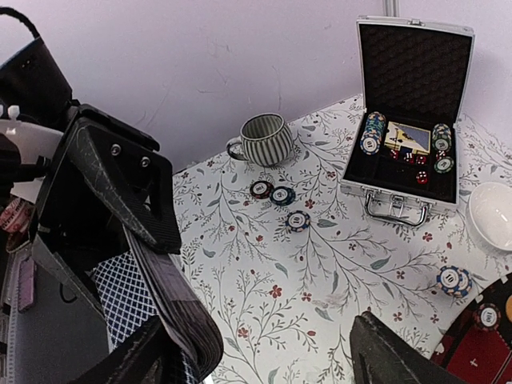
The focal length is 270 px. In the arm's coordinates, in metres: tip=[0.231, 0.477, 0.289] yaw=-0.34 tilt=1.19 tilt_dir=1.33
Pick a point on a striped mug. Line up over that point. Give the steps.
Striped mug: at (264, 141)
Spot straight below the gripper: (313, 371)
Offset right in the picture ≈ -0.035 m
Offset up in the picture ≈ 0.371 m
Picture right, in the arm's axes = (cos(yaw), sin(yaw)) = (cos(-0.34), sin(-0.34)) = (0.943, -0.333)
Picture up, in the arm's axes = (-sin(yaw), cos(yaw)) = (0.333, 0.943)
Move = offset right × picture right + offset up × picture up = -0.035 × (0.943, -0.333) + 0.371 × (0.333, 0.943) = (0.091, 0.362) m
New position = tip + move = (0.231, 0.477) + (0.091, 0.362) = (0.322, 0.839) m
Distance to move = √(0.091² + 0.362²) = 0.373 m
Already lined up (within 0.02 m)? 0.373 ≥ 0.02, so no
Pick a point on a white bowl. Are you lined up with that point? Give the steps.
White bowl: at (492, 212)
Spot straight below the gripper: (313, 371)
Offset right in the picture ≈ 0.318 m
Offset up in the picture ≈ 0.159 m
Picture right, in the arm's axes = (cos(yaw), sin(yaw)) = (cos(-0.34), sin(-0.34)) = (0.943, -0.333)
Picture up, in the arm's axes = (-sin(yaw), cos(yaw)) = (0.333, 0.943)
Move = offset right × picture right + offset up × picture up = 0.318 × (0.943, -0.333) + 0.159 × (0.333, 0.943) = (0.353, 0.044) m
New position = tip + move = (0.231, 0.477) + (0.353, 0.044) = (0.584, 0.521) m
Distance to move = √(0.353² + 0.044²) = 0.356 m
Lined up (within 0.02 m)? 0.356 ≥ 0.02, so no
